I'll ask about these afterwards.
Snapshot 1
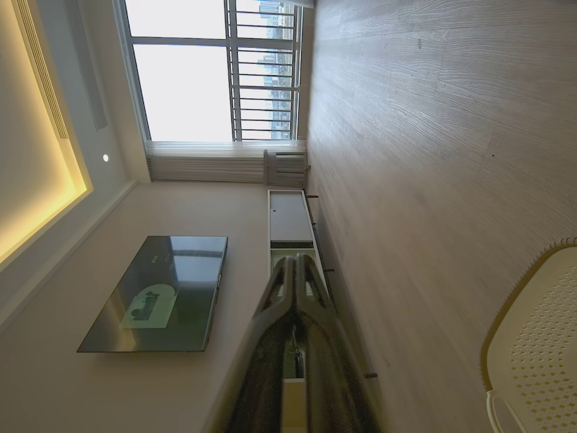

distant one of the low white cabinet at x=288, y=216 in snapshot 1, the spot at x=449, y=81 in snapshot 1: the low white cabinet at x=288, y=216 in snapshot 1
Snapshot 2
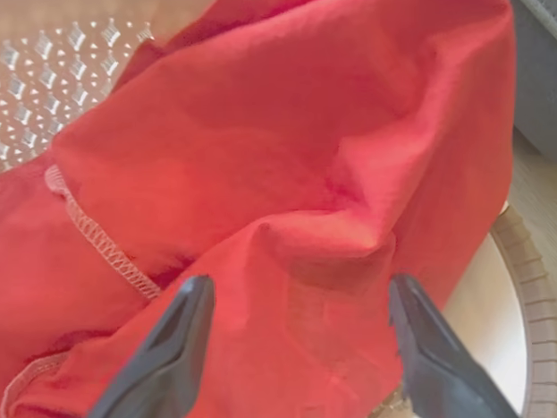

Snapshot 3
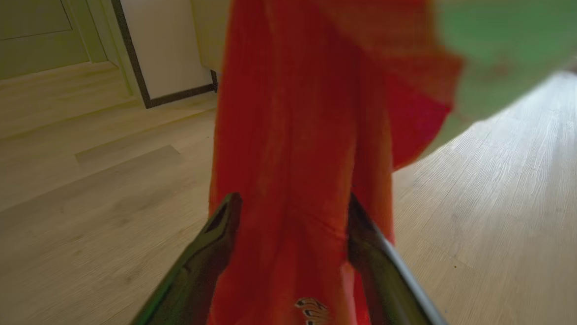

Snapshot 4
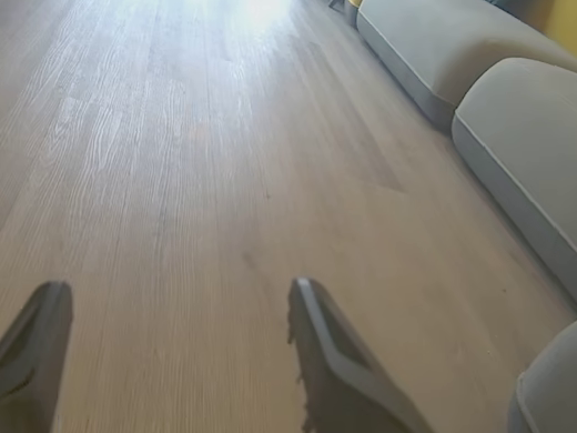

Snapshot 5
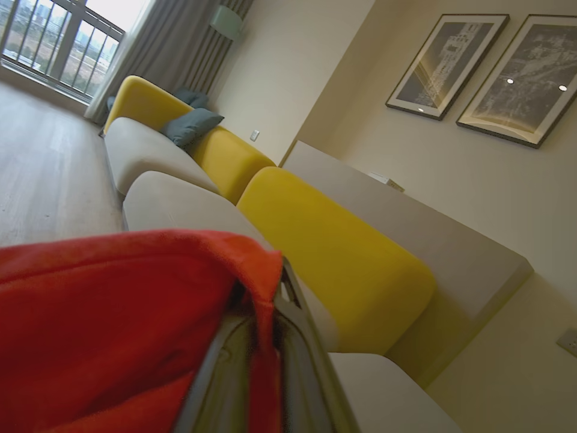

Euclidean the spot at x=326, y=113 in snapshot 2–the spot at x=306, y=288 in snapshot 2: 0.06 m
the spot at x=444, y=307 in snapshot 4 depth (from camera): 1.13 m
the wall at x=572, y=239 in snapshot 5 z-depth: 1.16 m
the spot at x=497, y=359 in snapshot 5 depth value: 1.17 m
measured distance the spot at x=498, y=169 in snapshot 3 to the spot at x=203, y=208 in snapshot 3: 1.14 m
